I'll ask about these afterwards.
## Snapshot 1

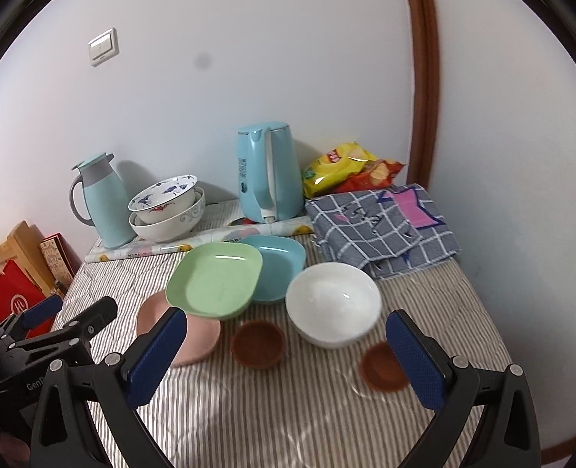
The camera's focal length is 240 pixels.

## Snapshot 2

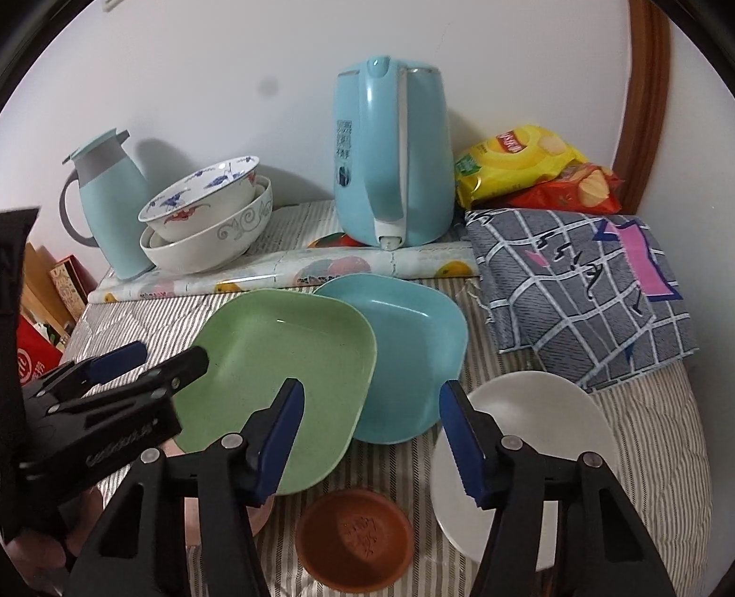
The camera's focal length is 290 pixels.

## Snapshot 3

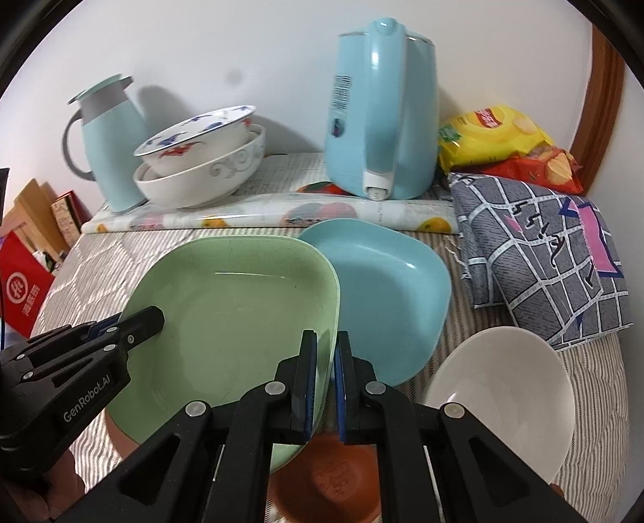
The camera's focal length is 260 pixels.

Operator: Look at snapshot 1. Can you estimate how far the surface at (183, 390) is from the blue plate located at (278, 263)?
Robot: 265 mm
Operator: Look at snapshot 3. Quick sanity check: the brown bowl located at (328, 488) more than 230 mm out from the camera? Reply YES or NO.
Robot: NO
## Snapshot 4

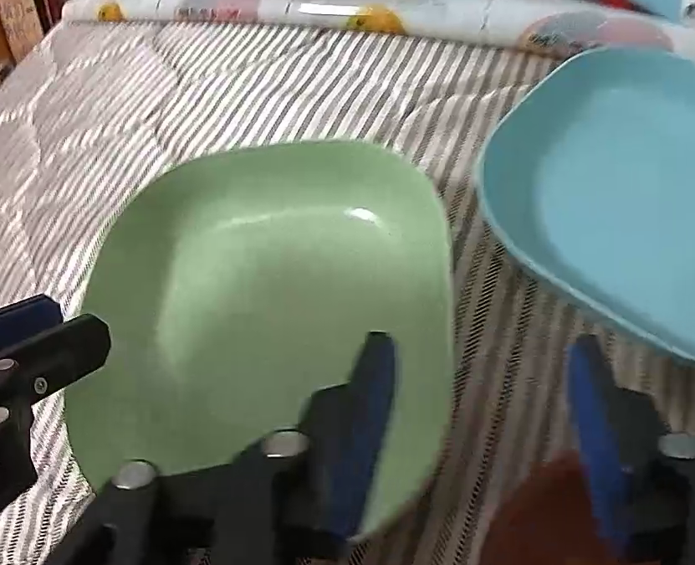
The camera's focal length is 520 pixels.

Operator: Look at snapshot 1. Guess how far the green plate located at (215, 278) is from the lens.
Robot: 359 mm
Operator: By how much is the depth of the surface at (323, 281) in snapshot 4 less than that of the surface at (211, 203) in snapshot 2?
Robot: 76 mm
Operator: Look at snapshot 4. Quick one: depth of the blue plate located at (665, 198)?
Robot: 181 mm
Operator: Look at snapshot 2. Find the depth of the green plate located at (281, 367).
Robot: 203 mm
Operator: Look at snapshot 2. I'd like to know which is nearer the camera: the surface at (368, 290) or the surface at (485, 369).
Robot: the surface at (485, 369)
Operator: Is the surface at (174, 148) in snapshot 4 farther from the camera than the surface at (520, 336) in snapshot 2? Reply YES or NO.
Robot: YES
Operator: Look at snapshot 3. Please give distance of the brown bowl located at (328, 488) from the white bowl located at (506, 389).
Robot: 146 mm
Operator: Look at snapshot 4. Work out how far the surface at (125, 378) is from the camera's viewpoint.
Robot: 185 mm
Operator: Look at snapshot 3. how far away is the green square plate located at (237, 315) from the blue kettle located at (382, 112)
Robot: 183 mm
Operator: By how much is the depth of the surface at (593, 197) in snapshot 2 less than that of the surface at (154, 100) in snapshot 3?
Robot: 90 mm
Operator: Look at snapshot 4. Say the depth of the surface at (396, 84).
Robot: 254 mm
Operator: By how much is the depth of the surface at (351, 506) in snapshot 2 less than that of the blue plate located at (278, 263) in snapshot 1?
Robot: 267 mm
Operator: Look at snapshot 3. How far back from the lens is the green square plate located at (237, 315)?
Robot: 163 mm
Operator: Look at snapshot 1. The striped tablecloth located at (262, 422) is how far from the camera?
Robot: 212 mm
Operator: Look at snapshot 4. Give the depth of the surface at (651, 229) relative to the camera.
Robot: 178 mm
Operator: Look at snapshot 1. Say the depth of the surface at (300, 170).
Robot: 601 mm
